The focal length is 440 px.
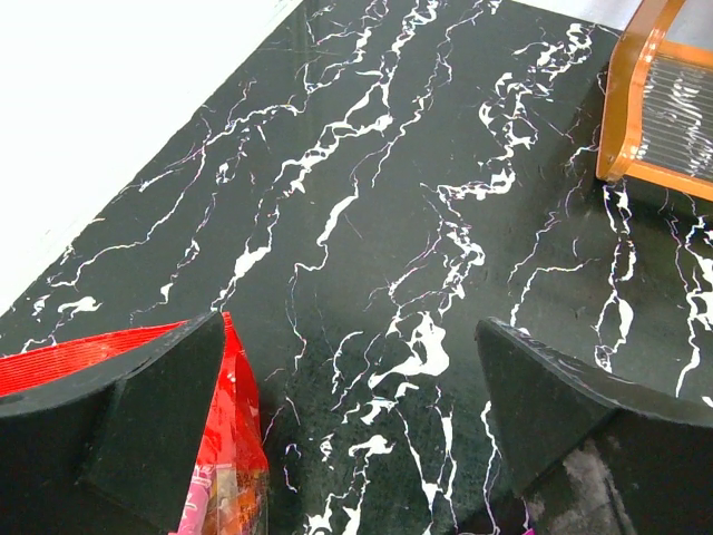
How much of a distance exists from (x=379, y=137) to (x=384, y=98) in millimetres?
48

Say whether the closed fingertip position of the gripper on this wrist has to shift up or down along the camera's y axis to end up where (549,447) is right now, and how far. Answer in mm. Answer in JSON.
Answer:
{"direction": "down", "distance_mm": 20}

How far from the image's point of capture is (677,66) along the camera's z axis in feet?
1.324

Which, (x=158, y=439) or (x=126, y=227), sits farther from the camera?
(x=126, y=227)

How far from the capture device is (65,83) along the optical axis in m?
0.301

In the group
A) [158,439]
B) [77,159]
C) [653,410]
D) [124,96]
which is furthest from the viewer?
[124,96]

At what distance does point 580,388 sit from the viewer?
0.086 metres

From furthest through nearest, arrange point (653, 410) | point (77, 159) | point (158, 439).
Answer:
point (77, 159), point (158, 439), point (653, 410)

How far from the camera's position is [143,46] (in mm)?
351

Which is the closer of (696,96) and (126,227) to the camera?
(126,227)

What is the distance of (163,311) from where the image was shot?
25.8cm

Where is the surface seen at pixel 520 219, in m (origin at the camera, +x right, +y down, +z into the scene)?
(0.115, -0.037, 0.307)

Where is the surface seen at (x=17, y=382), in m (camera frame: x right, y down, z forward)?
(-0.156, 0.051, 0.196)

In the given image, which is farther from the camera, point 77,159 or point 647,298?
point 77,159

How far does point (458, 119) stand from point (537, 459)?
0.309m

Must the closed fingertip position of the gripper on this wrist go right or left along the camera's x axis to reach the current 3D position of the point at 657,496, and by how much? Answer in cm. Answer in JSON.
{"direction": "right", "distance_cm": 4.7}

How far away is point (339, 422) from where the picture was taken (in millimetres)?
231

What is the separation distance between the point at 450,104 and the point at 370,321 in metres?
0.214

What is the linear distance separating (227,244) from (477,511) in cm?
21.1

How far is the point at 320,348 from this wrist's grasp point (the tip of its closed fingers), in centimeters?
10.7

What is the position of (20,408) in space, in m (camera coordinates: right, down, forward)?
(-0.051, 0.021, 0.065)

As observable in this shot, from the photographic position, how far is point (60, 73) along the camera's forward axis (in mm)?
296

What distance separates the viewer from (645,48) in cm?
32.8

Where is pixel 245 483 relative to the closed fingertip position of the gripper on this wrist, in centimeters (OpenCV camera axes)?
(-4.2, 6.4, 2.0)

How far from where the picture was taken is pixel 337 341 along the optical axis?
25.4cm

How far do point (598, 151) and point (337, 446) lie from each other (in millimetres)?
304

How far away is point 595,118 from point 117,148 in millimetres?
388
